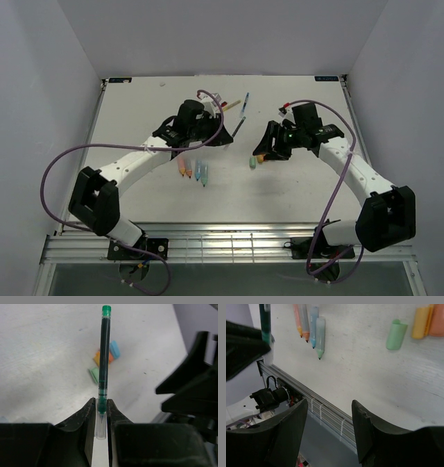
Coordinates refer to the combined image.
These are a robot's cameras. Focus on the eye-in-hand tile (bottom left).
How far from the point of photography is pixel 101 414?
0.140 metres

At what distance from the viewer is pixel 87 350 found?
32.3 cm

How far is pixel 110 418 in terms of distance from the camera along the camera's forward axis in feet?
0.288

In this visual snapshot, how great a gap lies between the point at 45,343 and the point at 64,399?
12.3 cm

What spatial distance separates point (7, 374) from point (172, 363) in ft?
1.730

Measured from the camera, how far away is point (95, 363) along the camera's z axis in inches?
13.23

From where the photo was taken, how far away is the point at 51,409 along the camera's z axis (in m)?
0.280

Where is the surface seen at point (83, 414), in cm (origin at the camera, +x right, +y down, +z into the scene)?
(-1.7, 2.0, 9.7)

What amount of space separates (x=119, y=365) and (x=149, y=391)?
14.8 cm

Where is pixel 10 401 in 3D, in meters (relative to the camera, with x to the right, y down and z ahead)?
(-0.174, 0.027, 0.240)

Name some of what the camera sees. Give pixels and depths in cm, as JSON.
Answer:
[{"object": "blue cap", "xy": [114, 349], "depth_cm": 34.7}, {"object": "green thin pen", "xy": [103, 355], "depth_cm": 13.3}]

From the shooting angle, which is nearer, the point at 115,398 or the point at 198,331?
the point at 115,398

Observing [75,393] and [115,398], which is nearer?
[75,393]

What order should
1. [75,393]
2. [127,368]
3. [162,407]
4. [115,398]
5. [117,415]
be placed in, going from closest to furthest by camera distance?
[117,415], [162,407], [75,393], [115,398], [127,368]

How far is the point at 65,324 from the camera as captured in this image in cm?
29.3

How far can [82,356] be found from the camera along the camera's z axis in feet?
1.037

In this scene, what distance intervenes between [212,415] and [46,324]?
324mm

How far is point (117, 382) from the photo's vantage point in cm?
37.5
